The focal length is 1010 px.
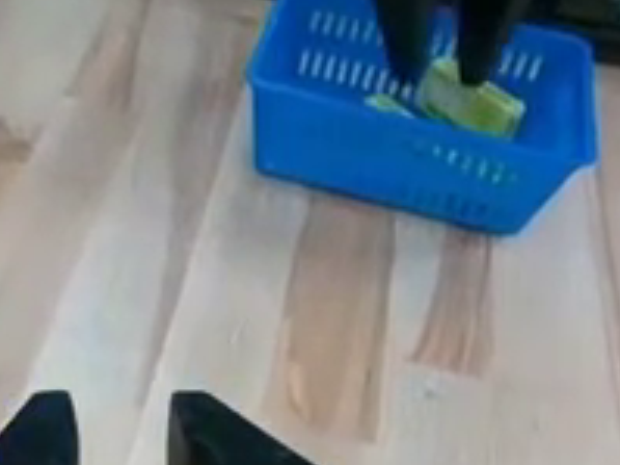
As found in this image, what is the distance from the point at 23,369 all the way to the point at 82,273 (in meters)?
0.062

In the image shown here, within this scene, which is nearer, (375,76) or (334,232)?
(334,232)

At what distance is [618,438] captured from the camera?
17.08 inches

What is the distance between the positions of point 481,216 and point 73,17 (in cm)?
25.9

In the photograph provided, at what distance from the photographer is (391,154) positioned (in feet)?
1.606

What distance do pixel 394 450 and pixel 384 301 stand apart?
0.081 meters

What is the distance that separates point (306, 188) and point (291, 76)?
72 mm

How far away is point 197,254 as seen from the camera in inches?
18.05

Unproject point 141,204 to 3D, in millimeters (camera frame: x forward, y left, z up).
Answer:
(476, 79, 13)

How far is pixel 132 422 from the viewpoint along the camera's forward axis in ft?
1.243

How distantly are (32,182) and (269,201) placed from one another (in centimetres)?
11.4

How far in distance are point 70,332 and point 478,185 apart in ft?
0.660

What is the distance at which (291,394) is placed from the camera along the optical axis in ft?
1.342

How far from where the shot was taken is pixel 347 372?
0.425m

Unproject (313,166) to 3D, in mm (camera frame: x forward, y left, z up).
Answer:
(503, 1, 31)

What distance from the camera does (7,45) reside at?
21.81 inches

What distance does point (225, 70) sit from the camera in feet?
1.896

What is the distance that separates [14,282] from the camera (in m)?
0.418

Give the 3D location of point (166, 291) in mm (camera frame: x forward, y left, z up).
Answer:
(436, 62, -25)
